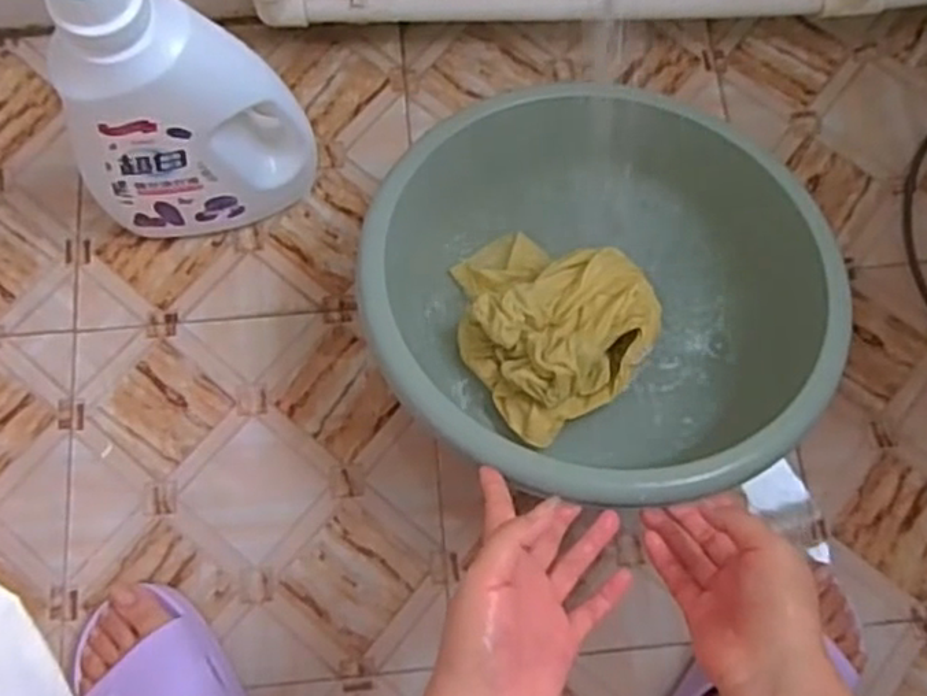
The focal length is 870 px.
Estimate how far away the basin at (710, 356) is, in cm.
65.1
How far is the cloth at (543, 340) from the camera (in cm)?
68.3
